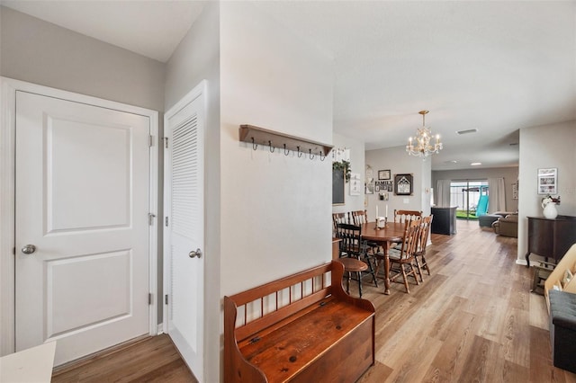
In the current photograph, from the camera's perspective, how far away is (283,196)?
173 centimetres

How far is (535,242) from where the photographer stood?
3947 millimetres

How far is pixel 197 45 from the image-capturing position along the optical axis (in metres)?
1.70

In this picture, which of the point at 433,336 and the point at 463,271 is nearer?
the point at 433,336

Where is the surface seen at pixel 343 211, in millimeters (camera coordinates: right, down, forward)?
(1119, 409, 4820)

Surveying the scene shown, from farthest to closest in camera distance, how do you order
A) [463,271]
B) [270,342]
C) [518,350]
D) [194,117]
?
[463,271], [518,350], [194,117], [270,342]

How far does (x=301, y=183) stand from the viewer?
1863mm

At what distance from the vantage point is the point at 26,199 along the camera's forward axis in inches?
65.5

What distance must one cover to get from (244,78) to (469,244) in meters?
6.99

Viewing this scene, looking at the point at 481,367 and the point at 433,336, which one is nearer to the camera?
the point at 481,367

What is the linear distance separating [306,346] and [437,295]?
256 cm

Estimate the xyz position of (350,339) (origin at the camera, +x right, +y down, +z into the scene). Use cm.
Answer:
(41, 98, 157)

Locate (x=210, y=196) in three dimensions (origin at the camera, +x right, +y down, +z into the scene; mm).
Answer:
(-495, 31, 1517)

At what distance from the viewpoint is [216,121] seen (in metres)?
1.45

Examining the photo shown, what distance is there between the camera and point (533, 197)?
4238 mm

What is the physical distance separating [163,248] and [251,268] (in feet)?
3.83

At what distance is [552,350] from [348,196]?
133 inches

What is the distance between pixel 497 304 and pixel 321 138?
2.98 metres

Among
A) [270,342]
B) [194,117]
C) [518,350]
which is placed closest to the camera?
[270,342]

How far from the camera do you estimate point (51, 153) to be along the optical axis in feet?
5.75

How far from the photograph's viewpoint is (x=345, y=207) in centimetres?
486

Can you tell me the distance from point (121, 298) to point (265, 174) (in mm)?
1693
